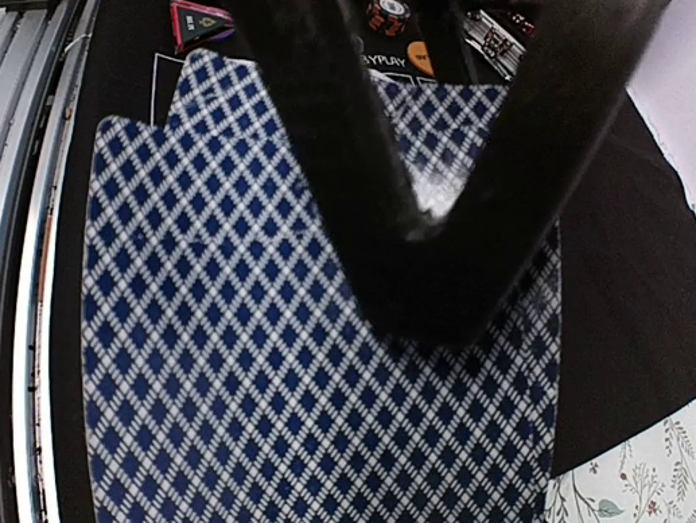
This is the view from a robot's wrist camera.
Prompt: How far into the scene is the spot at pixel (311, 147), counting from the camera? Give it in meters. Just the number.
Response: 0.050

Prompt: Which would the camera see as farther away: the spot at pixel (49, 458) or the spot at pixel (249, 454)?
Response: spot at pixel (49, 458)

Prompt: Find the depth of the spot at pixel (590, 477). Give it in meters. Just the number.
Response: 0.282

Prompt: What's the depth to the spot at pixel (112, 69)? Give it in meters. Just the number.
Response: 0.274

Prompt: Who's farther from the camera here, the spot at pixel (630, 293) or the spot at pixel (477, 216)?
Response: spot at pixel (630, 293)

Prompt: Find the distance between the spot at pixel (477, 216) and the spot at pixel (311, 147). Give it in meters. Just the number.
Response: 0.019

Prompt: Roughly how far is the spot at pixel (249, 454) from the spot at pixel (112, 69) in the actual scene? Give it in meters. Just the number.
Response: 0.315

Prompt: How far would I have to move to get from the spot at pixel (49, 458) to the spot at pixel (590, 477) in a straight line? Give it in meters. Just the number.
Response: 0.347

